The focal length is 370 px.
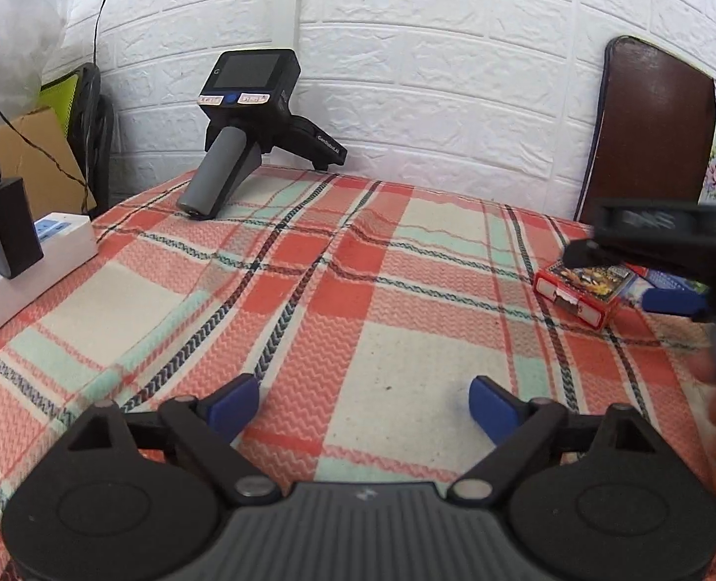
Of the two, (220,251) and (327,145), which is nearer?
(220,251)

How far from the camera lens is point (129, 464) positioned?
0.058m

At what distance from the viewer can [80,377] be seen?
14.0 centimetres

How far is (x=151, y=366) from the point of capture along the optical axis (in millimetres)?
156

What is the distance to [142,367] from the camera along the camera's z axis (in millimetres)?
154

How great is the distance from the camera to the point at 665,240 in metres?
0.109

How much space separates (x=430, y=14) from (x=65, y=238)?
419mm

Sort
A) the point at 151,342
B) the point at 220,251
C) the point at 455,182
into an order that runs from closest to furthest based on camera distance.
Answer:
the point at 151,342
the point at 220,251
the point at 455,182

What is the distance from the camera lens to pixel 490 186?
16.42 inches

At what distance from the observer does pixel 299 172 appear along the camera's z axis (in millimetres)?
405

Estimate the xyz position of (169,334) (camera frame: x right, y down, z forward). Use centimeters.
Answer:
(-10.0, 2.3, 17.8)

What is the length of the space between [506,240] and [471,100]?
0.621ft

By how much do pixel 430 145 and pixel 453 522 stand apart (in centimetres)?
42.1

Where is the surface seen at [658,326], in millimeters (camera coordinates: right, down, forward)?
(222, 26, 205)

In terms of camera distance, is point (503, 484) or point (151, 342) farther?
point (151, 342)

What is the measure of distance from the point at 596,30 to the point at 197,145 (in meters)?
0.547

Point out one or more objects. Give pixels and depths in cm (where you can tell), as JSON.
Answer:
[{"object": "white brick-pattern wall", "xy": [447, 75], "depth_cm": 36.1}, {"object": "white power strip", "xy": [37, 268]}, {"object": "grey grip", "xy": [219, 170], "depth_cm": 29.7}]

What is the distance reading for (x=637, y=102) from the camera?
29.7 centimetres
